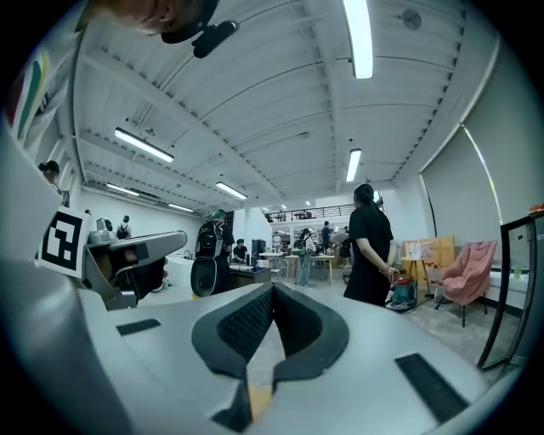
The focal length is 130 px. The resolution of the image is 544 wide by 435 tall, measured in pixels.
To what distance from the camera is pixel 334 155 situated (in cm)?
243.8

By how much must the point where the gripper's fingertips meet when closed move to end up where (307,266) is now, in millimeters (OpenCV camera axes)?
(838, 1147, 2951)

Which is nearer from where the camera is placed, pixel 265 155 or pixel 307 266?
pixel 265 155

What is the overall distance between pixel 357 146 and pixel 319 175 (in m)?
1.299

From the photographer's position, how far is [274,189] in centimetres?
401.7

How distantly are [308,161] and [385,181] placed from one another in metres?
2.800

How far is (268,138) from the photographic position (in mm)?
2054

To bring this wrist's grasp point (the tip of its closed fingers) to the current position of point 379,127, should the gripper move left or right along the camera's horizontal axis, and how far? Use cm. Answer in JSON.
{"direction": "right", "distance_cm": 180.5}

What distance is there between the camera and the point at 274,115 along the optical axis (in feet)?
5.234

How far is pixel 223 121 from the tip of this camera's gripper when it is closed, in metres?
2.333

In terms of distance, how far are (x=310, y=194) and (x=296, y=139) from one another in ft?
7.867

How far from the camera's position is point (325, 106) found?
4.596 feet

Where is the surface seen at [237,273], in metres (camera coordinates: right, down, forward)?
(-0.479, 0.729, 1.577)

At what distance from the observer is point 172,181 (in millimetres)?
3236

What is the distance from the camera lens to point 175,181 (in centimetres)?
325.9

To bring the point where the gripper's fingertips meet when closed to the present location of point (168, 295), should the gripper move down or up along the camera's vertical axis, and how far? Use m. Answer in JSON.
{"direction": "down", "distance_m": 1.470}

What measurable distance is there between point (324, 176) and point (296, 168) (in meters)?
0.896

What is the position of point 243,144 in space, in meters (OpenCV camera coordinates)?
(-0.578, -1.398, 2.205)

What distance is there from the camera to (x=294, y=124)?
1.763 m

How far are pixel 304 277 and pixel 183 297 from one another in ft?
8.975

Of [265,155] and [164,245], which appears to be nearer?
[164,245]

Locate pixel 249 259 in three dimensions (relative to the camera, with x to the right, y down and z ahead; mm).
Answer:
(-404, 675, 2037)

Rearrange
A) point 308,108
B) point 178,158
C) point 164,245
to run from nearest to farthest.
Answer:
point 164,245
point 308,108
point 178,158

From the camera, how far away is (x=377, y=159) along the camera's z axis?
2.376 m

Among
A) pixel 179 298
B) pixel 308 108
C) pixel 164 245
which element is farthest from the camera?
pixel 179 298

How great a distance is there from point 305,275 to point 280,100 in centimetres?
350.9

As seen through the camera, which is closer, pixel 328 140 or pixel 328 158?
pixel 328 140
